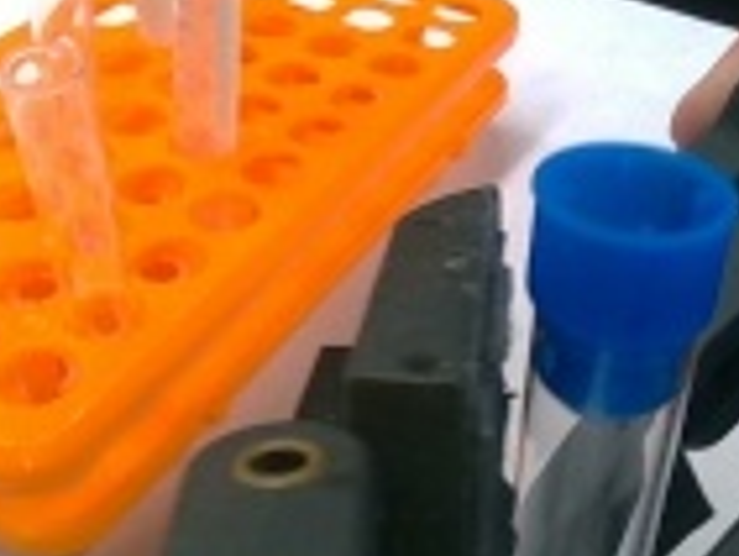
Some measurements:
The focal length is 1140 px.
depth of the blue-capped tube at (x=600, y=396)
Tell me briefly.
I'd estimate 9 cm.
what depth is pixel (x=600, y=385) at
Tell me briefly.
The camera is 9 cm from pixel (x=600, y=385).
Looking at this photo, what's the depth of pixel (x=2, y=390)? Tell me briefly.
About 25 cm from the camera.
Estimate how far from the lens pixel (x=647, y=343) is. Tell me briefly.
8 cm from the camera.
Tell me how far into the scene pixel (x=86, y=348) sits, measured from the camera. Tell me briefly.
It's about 25 cm away.
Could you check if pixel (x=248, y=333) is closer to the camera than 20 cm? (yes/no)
no
